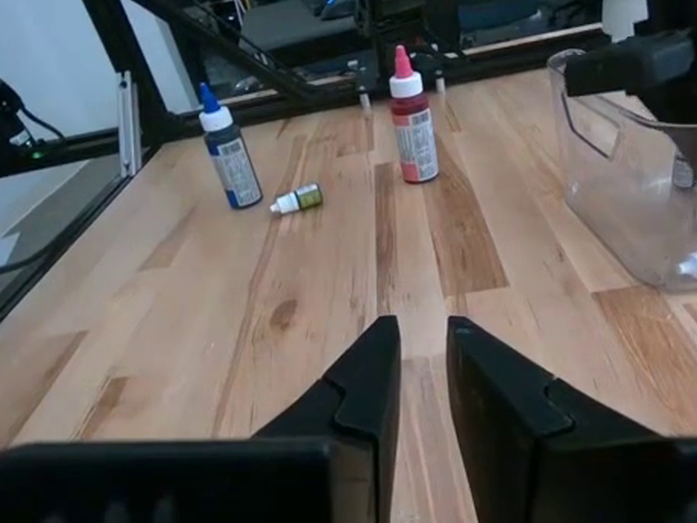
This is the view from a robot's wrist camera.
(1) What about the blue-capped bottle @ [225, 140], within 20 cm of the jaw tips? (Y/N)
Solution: N.
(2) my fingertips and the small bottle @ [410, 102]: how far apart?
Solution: 35 cm.
